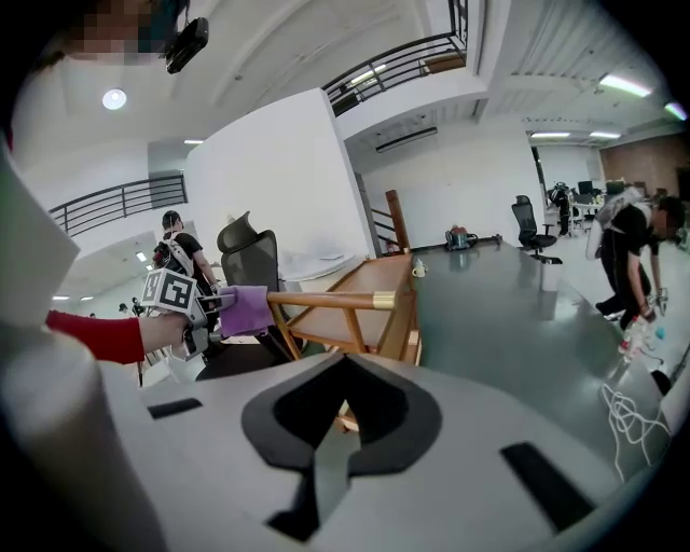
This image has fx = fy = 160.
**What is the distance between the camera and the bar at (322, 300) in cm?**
27.6 cm.

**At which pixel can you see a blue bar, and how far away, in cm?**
No blue bar in this image.

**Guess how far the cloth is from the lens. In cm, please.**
35.7 cm.

